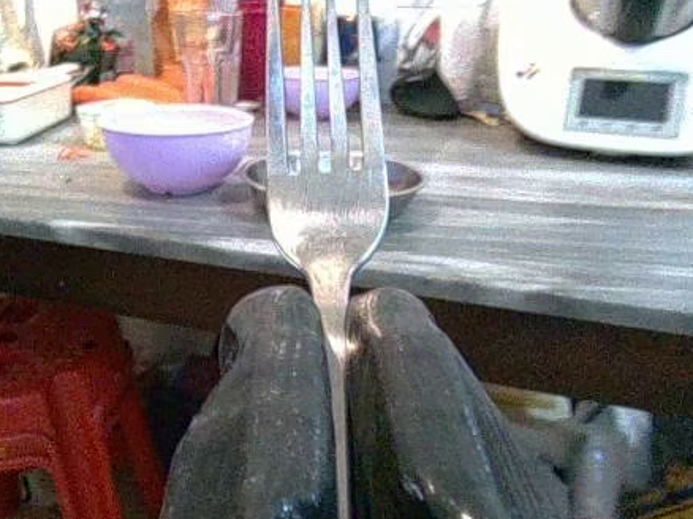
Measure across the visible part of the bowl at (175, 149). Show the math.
Real size ~ 12.1 cm
Endpoints: (108, 149), (246, 149)
Size in the image = 246 - 108 = 138 px
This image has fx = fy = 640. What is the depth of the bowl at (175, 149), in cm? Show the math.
Depth = focal length * real size / size in the image = 640 * 12.1 / 138 = 56.1 cm
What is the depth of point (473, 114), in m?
0.94
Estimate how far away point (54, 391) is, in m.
0.77
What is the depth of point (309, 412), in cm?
6.7
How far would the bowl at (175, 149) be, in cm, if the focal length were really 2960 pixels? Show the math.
Depth = focal length * real size / size in the image = 2960 * 12.1 / 138 = 259.5 cm
